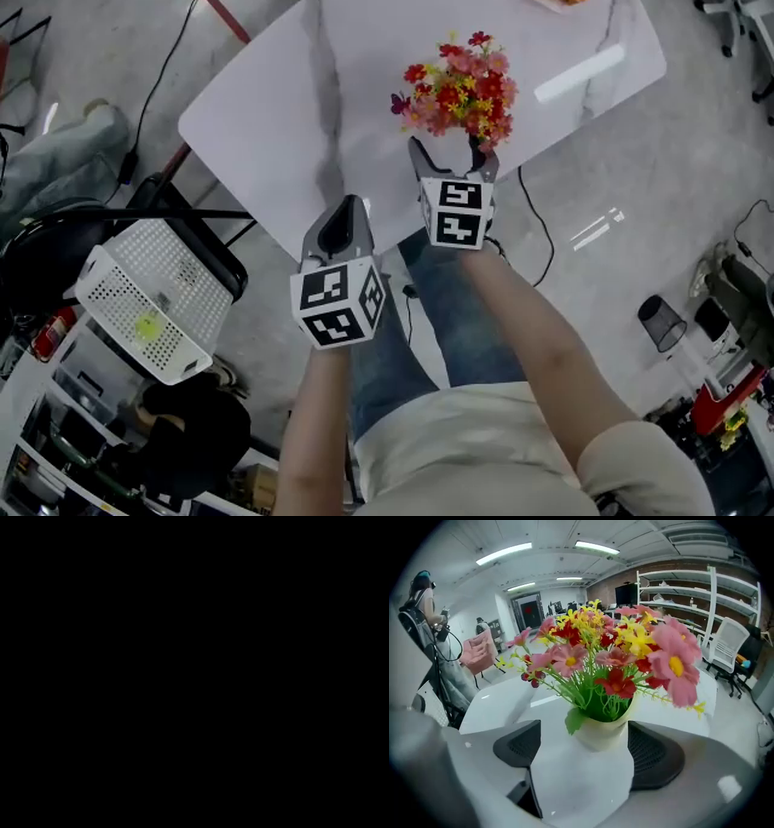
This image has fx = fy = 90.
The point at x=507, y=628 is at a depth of two hundred ninety-six centimetres.
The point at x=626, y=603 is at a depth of two hundred sixty-one centimetres.
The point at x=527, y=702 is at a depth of twenty-three centimetres.
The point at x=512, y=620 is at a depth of three hundred seventy-three centimetres.
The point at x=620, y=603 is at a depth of two hundred seventy-six centimetres.
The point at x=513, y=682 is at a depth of thirty-one centimetres.
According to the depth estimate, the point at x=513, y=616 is three hundred eighty-four centimetres from the camera.
